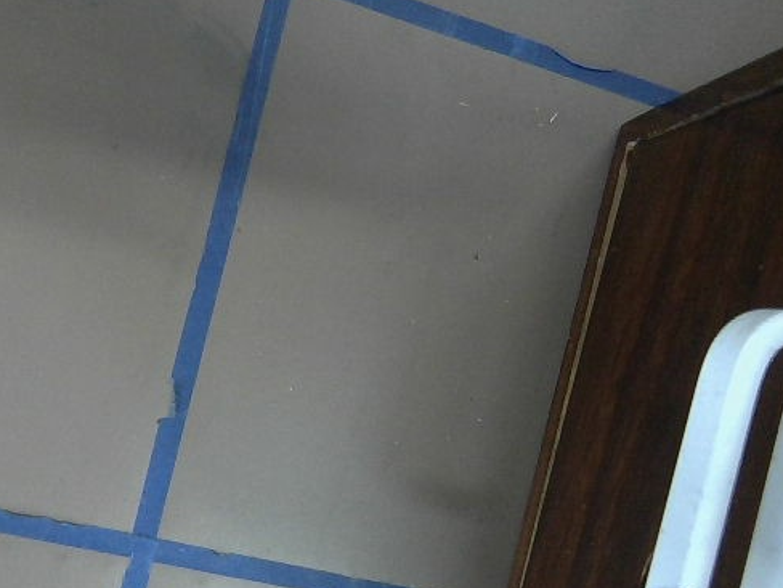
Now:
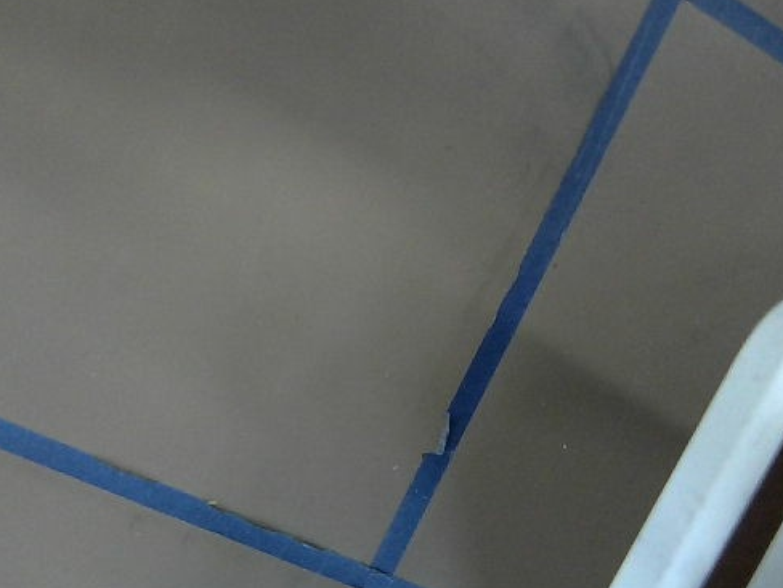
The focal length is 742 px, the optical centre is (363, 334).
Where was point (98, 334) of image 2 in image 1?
out of view
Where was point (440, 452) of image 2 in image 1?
[173, 415]
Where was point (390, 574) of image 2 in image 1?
[153, 537]
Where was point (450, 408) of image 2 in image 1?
[172, 374]
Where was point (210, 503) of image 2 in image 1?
out of view
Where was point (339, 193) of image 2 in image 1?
[24, 203]
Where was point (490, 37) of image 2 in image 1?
[130, 47]
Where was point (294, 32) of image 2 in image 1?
out of view
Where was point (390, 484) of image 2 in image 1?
[133, 453]
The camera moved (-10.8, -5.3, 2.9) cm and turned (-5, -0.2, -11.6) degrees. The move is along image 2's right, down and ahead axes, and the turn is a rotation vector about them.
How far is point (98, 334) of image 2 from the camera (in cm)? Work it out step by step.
Match in image 1: out of view, so can't triangulate
Depth by eye ~ 25.3 cm
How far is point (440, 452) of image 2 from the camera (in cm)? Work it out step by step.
Match in image 1: (173, 415)
Lens distortion: small
Corrected for the turn = (173, 415) rotated by (5, 0.2, 11.6) degrees = (171, 311)
Disparity in x = 171 - 440 = -269 px
Pixels from centre = 171 - 363 = -192 px
Depth = (focal length * move right - pixels from centre * move ahead) / disparity = (742 * (-10.8) - (-192) * 2.9) / (-269) = (-8013.6 - (-556.8)) / (-269) = -7456.8 / (-269) = 27.7 cm
